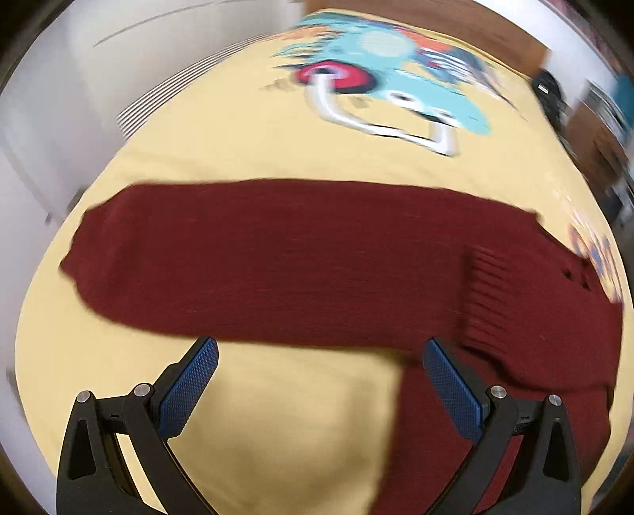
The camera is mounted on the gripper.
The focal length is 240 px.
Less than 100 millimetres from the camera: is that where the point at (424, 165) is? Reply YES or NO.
NO
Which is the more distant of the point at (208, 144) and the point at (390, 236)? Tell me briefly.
The point at (208, 144), by depth.
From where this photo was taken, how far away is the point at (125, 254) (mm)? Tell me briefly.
189 millimetres from the camera.
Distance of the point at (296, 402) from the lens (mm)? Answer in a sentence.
That's 159 millimetres.
